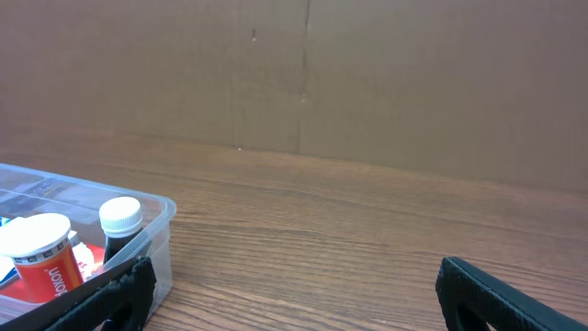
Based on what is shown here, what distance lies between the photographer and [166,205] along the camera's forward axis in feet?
0.903

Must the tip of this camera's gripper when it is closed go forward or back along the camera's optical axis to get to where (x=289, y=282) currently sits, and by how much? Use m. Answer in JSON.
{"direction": "forward", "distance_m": 0.234}

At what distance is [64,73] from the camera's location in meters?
0.672

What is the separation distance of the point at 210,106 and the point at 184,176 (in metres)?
0.181

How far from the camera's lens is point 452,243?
15.96 inches

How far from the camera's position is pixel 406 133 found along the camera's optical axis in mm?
579

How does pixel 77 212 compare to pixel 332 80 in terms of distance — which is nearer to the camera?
pixel 77 212

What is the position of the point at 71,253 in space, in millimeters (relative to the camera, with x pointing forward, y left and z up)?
(191, 142, -58)

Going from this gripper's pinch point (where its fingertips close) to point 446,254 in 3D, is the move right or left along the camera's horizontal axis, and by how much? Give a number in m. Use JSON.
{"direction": "right", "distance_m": 0.203}

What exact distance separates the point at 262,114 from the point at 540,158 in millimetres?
537

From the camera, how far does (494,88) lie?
0.516 meters

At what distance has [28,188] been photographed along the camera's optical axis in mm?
329

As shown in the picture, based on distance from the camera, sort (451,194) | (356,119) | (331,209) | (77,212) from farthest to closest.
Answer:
(356,119) > (451,194) > (331,209) > (77,212)

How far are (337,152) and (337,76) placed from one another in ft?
0.502

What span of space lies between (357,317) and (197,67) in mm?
533

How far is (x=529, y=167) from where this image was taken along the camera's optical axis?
0.561 meters

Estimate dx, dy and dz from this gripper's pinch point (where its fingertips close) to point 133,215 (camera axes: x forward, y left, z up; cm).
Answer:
(14.4, 12.7, -0.7)

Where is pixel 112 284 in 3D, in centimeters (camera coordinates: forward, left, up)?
(7.5, 4.5, -3.1)

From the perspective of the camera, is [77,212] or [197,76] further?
[197,76]

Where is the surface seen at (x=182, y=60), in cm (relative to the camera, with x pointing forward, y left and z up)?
(60.6, 22.2, 21.2)

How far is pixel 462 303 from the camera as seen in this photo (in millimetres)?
81

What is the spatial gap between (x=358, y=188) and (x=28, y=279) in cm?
44.8

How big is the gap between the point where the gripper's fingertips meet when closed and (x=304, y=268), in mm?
270

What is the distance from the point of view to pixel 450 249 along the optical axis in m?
0.394

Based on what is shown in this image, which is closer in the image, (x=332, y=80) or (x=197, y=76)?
(x=332, y=80)

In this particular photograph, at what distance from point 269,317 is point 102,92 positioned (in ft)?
2.113

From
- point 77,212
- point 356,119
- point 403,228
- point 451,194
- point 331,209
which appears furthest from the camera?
point 356,119
